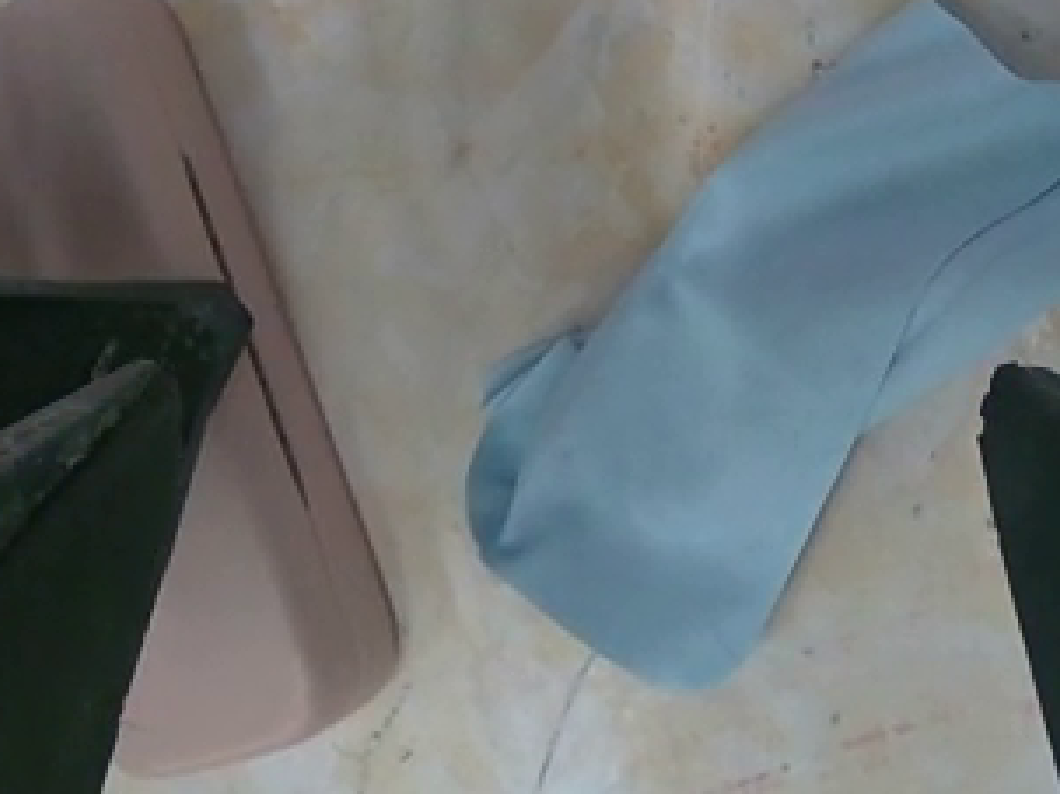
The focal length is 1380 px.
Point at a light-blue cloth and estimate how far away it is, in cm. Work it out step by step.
Position in the image: (911, 211)
Edges: (537, 602), (1030, 81)
Span in the image = sqrt((1030 - 537)**2 + (602 - 81)**2) = 717 px
Real span ~ 12.1 cm
Depth = focal length * real span / span in the image = 1380 * 12.1 / 717 = 23.3 cm
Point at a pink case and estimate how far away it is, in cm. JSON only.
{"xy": [61, 155], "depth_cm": 27.9}
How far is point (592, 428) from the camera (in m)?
0.249
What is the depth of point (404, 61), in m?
0.273
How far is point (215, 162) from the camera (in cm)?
28.4
